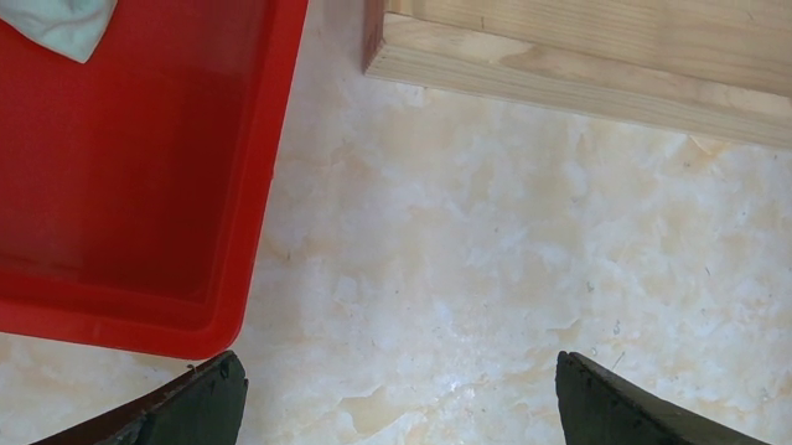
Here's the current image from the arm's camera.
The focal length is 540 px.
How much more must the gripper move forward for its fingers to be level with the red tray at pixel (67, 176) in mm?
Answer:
154 mm
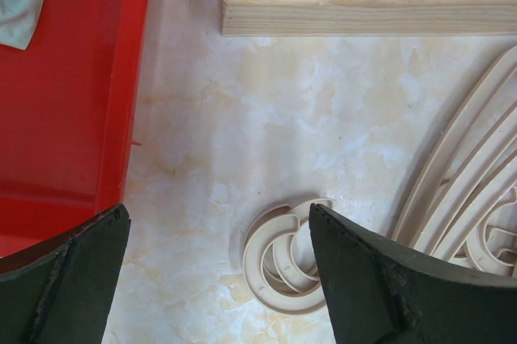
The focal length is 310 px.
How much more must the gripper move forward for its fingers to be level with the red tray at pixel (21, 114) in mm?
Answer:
111 mm
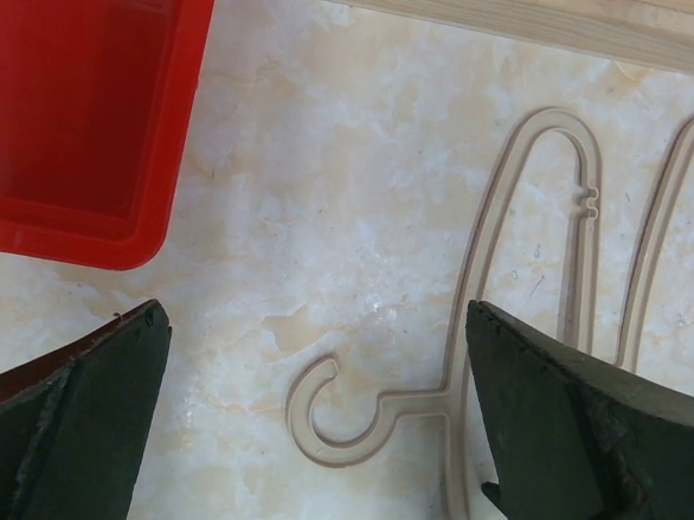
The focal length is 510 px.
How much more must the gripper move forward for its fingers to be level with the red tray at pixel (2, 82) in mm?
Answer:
163 mm
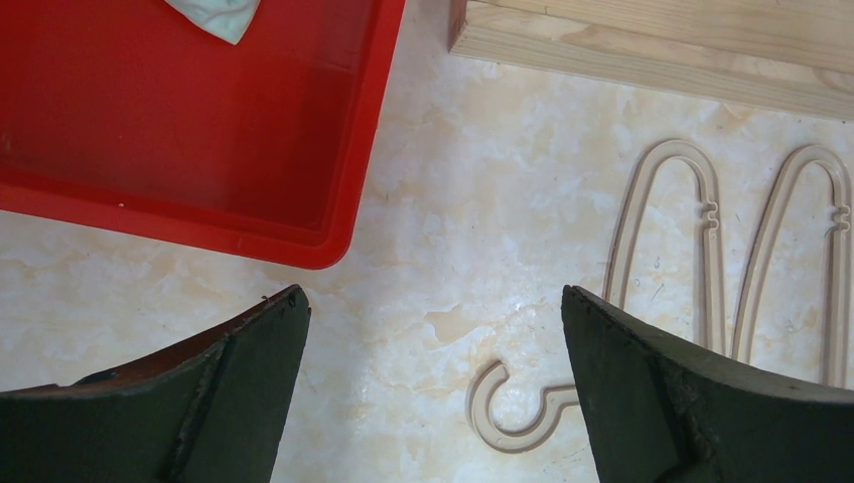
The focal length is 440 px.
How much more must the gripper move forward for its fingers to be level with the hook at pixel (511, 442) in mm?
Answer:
21 mm
